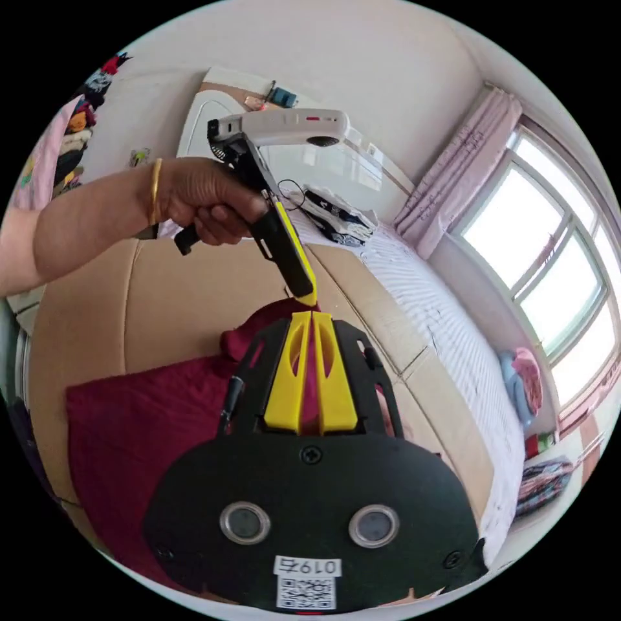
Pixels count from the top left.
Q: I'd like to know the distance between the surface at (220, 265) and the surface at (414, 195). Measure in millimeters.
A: 2509 millimeters.
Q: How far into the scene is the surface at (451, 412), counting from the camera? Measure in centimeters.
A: 49.4 centimeters.
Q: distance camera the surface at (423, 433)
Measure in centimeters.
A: 39.0 centimeters.
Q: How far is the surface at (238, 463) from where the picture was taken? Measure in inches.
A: 1.6 inches.
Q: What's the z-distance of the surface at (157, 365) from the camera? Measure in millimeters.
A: 231 millimeters.
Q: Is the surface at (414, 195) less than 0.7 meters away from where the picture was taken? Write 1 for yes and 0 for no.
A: 0
